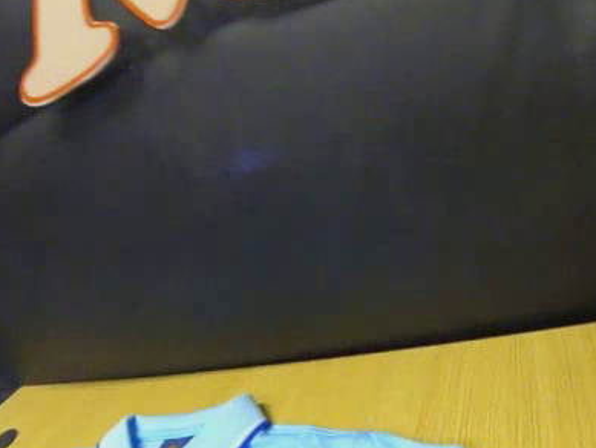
> Point (497, 51) — depth (cm)? Roughly is fine.
~31 centimetres
> Range to point (153, 287) (cm)? Roughly is fine.
~47 centimetres
> Distance of point (489, 321) from the lens (cm)? Roughly is fine.
~38 centimetres
> What's farther from the viewpoint: point (129, 361) or point (561, 206)?
point (129, 361)
